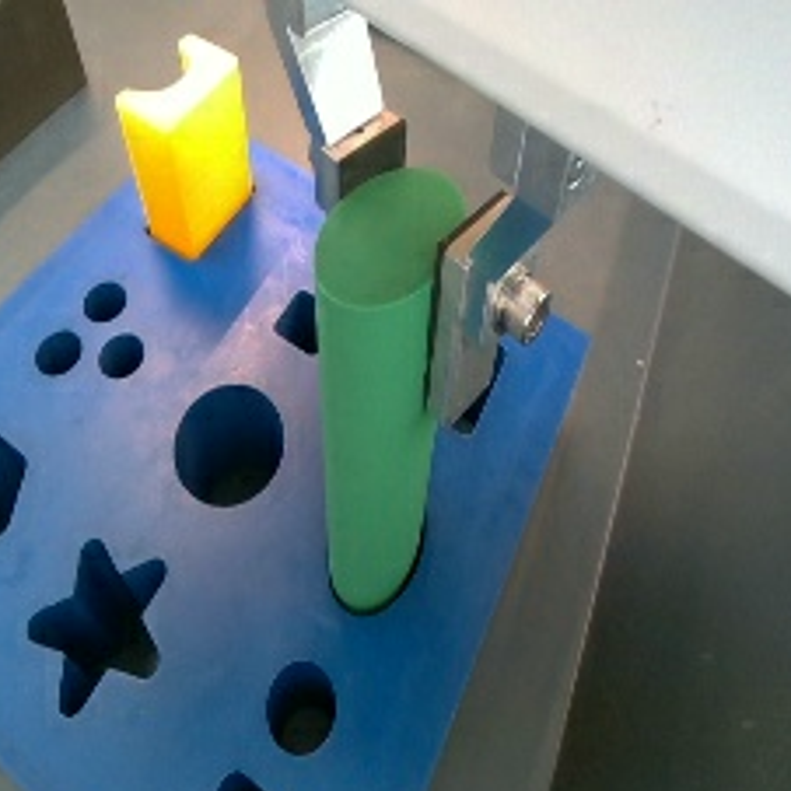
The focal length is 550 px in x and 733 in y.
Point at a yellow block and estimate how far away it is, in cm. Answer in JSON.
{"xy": [183, 148], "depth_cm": 22.6}
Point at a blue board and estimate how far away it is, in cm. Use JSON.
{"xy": [141, 754], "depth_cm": 17.1}
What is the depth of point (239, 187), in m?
0.268
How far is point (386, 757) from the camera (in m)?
0.175
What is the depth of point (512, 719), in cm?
23.0
